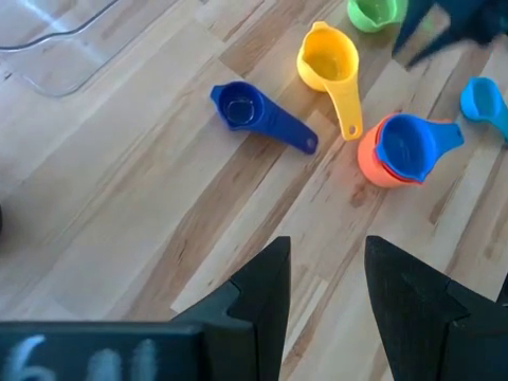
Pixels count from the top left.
Q1. Up or down from the gripper's aim in the wrist cam: how far to the green cup seen at (367, 21)? Use cm. Just the number. Use signs: + is down.
A1. -11.5

Q2. On which side, left or right, of the fingers is the orange cup seen at (379, 175)?
A2. right

Q3. how much further forward from the fingertips to the orange cup seen at (379, 175)
Use cm. Just the number.
A3. 28.8

Q4. Tell me how far the end effector's fingertips are from the blue measuring cup seen at (250, 112). Use cm. Just the number.
A4. 31.2

Q5. What's the left-right separation from the fingertips to the green cup seen at (367, 21)? Use cm. Just the number. Count right as positive.
A5. 7.6

Q6. What advance is still needed to bring the fingertips level with the yellow cup seen at (327, 62)? Use cm. Just the number.
A6. 36.9

